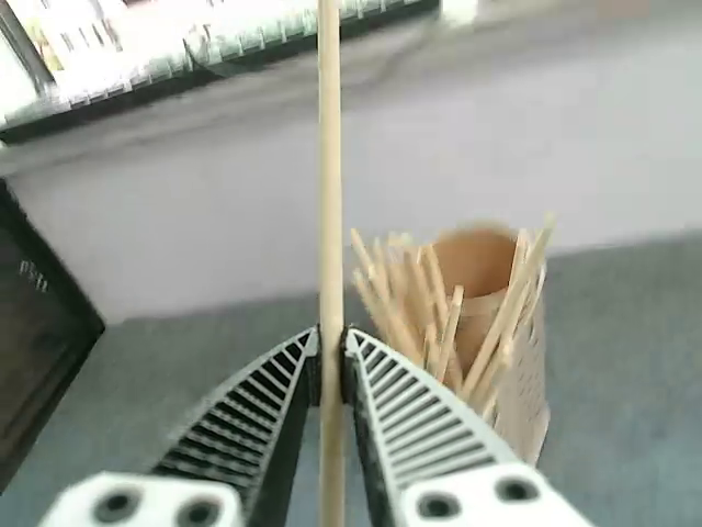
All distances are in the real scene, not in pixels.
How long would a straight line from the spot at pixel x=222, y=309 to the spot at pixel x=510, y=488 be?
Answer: Best guess: 60.5 centimetres.
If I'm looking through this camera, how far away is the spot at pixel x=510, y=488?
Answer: It's roughly 7.7 centimetres from the lens.
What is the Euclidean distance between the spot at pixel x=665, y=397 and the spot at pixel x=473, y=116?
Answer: Somewhere around 31.3 centimetres.
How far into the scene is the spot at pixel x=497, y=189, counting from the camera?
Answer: Depth: 56.8 centimetres.
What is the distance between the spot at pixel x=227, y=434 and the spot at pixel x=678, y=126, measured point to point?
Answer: Best guess: 57.9 centimetres.
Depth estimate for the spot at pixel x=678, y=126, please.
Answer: It's roughly 51.0 centimetres from the lens.
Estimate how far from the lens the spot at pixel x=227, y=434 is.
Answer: Roughly 9.2 centimetres from the viewpoint.
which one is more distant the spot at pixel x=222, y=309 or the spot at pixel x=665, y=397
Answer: My answer is the spot at pixel x=222, y=309.
